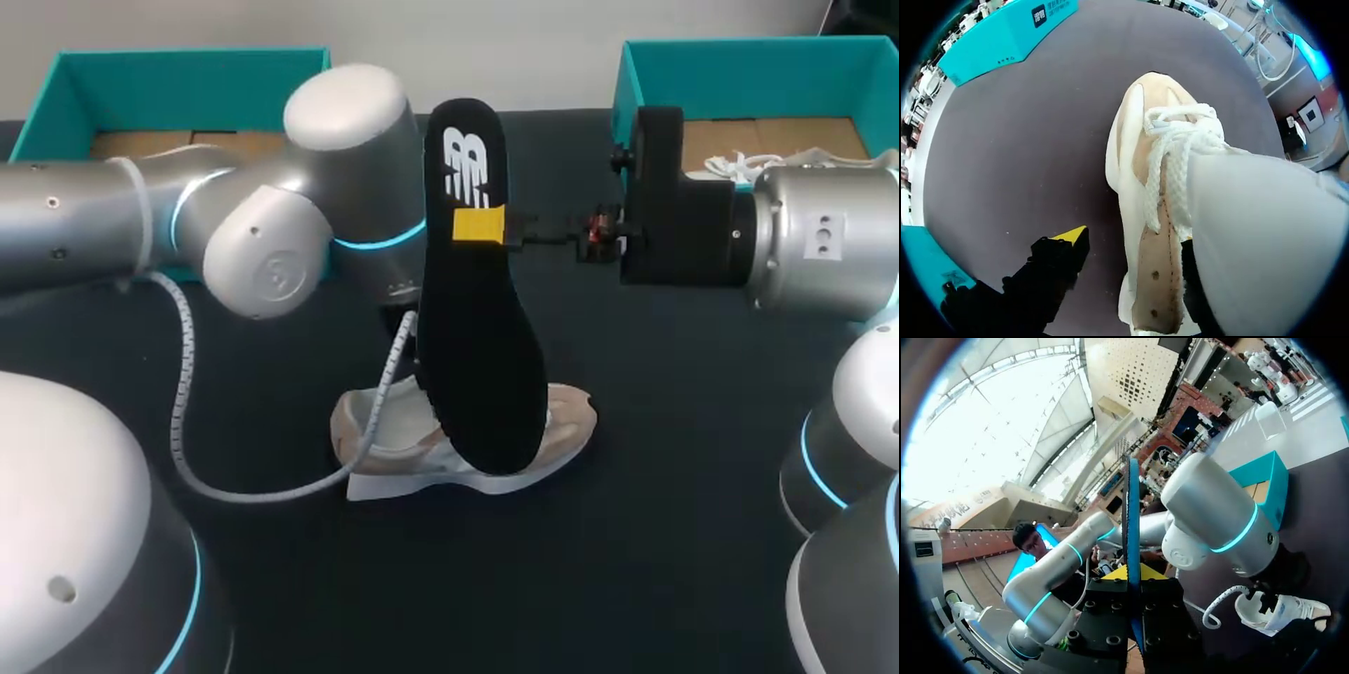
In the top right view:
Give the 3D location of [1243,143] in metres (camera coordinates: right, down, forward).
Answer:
(0.204, -0.047, 0.187)

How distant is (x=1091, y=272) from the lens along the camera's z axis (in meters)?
0.130

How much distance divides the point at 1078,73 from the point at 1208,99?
21.0cm

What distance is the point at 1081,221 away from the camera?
0.461ft

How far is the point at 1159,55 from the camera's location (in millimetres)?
207

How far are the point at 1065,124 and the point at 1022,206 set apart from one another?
0.351 feet

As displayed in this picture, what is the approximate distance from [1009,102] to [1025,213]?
16.6cm

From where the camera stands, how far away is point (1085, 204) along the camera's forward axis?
14.5 cm

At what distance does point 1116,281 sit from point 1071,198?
0.103 metres

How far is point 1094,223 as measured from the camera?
142 mm

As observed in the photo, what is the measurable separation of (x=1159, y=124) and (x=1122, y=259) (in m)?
0.134

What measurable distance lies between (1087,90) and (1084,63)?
0.067 m

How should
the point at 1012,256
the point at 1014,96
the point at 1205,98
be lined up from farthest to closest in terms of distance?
the point at 1205,98 → the point at 1014,96 → the point at 1012,256

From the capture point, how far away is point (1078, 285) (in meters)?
0.124

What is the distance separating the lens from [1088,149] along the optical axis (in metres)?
0.156

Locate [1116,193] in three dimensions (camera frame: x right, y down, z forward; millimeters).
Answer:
(-7, 22, 150)

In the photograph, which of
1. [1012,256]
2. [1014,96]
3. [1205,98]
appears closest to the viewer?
[1012,256]

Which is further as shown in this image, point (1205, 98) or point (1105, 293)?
point (1205, 98)

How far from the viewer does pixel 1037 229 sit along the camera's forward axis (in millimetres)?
132

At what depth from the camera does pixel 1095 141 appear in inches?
6.26

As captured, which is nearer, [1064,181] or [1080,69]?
[1064,181]

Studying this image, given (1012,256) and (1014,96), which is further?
(1014,96)

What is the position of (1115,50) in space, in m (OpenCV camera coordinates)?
(-0.015, -0.214, 0.197)
